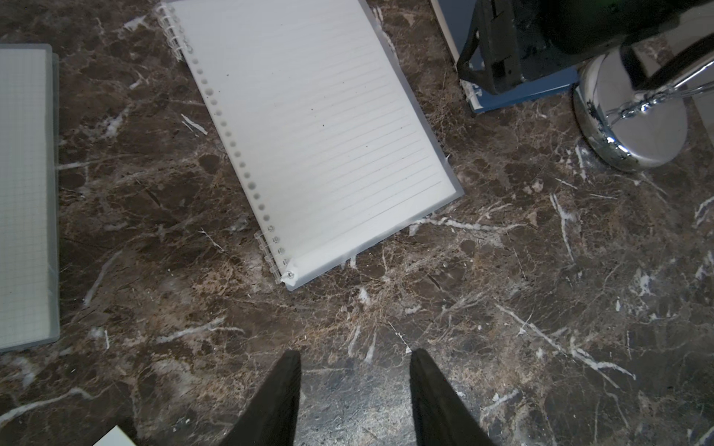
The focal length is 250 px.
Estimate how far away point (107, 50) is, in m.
0.211
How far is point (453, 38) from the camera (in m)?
0.272
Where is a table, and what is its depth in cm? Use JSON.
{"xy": [502, 309], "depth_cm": 24.2}
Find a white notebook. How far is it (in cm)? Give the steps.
Position in the image: (309, 116)
Endpoints: (224, 147), (401, 71)
Apparent span = sqrt((401 - 224)^2 + (147 - 71)^2) = 193 px
True span ≈ 18.9 cm
Depth = focal length * true span / apparent span = 250 * 18.9 / 193 = 24.5 cm
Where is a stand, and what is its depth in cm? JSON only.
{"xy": [633, 131], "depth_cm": 28.6}
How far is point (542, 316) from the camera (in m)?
0.250
